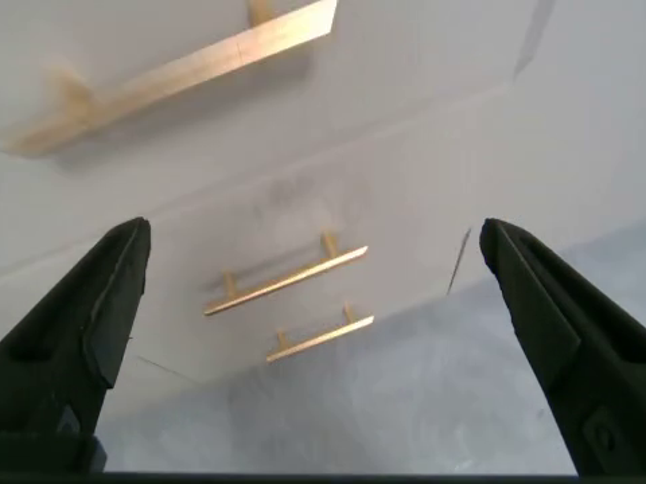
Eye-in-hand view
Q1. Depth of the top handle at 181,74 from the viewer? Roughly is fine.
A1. Approximately 217 millimetres.

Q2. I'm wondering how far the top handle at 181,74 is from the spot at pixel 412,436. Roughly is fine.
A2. Looks like 764 millimetres.

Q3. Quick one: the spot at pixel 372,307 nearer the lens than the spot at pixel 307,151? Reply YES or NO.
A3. NO

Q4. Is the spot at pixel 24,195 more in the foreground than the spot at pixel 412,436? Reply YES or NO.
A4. YES

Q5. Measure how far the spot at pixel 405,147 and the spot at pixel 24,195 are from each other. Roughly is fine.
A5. I'd say 267 millimetres.

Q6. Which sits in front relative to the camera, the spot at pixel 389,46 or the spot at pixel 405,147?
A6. The closer one is the spot at pixel 389,46.

